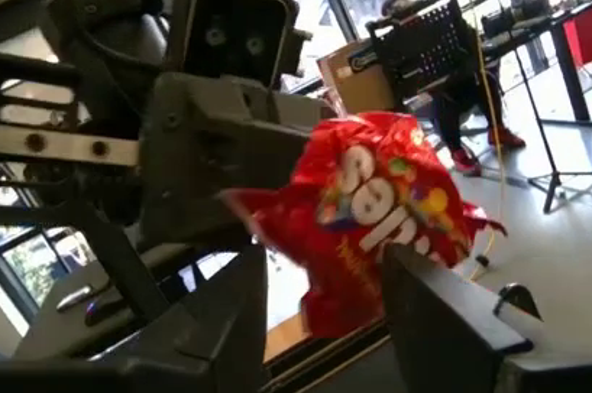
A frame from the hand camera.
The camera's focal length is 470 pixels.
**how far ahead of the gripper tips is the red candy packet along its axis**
1.2 cm

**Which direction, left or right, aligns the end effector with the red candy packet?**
right

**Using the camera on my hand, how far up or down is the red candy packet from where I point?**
1.1 cm up

